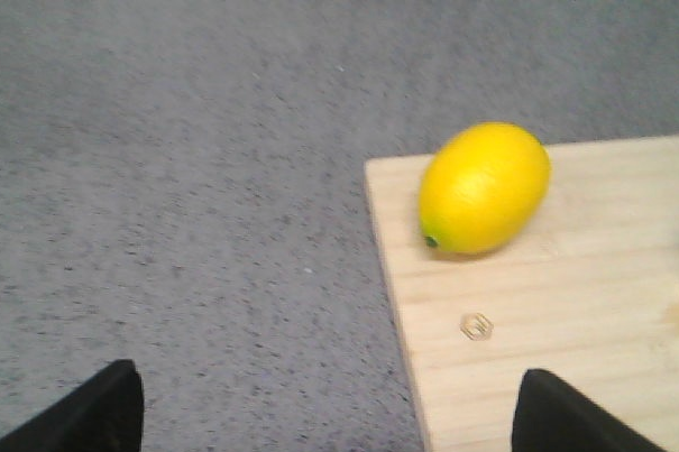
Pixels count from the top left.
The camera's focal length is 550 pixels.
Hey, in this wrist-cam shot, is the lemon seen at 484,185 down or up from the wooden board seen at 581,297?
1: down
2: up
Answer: 2
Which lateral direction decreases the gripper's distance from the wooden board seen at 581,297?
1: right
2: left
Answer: 1
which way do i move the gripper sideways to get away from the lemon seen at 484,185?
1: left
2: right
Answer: 1
